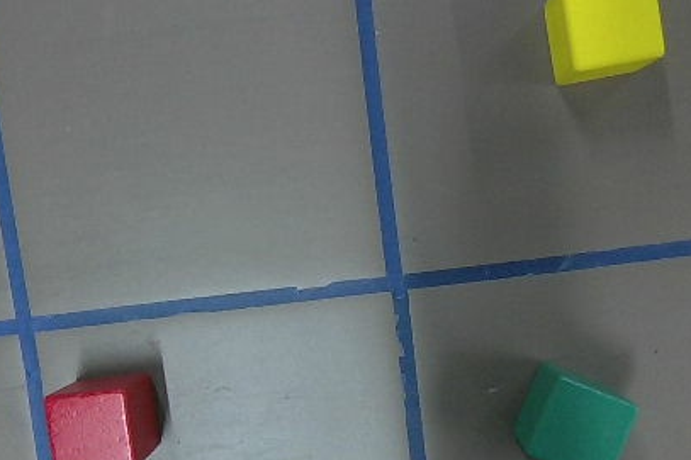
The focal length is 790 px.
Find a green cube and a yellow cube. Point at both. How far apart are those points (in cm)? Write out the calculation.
Green cube: pixel (574, 425), depth ~ 44.9 cm
Yellow cube: pixel (605, 26), depth ~ 42.4 cm
Offset in the image plane ~ 22.0 cm
Depth offset = 44.9 - 42.4 = 2.5 cm
Distance = sqrt(offset in the image plane**2 + depth offset**2) = sqrt(22.0**2 + 2.5**2) = 22.1 cm
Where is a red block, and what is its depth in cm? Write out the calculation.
Pixel: (102, 420)
Opposite edges: (50, 431), (158, 418)
Span in the image = sqrt((158 - 50)**2 + (431 - 418)**2) = 109 px
True span ~ 6.5 cm
Depth = focal length * true span / span in the image = 790 * 6.5 / 109 = 47.1 cm
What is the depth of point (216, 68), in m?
0.48
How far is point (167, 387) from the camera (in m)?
0.50
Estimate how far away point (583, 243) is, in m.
0.48
